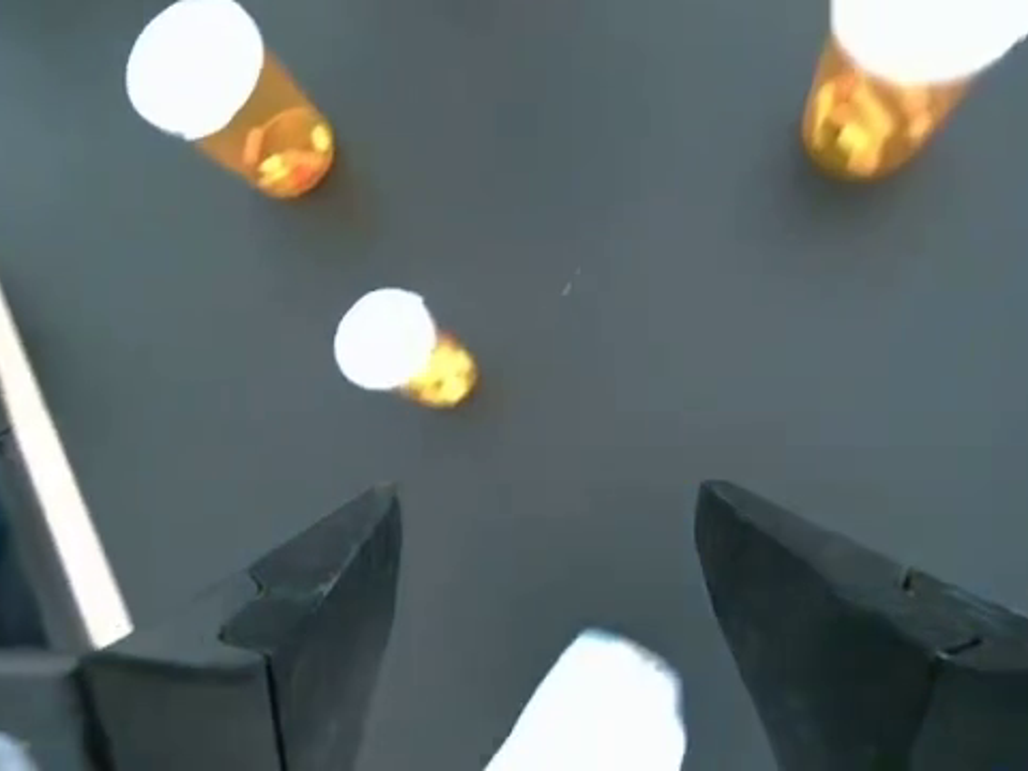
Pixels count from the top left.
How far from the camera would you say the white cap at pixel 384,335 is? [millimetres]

about 194 mm

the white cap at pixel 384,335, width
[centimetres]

about 2.9 cm

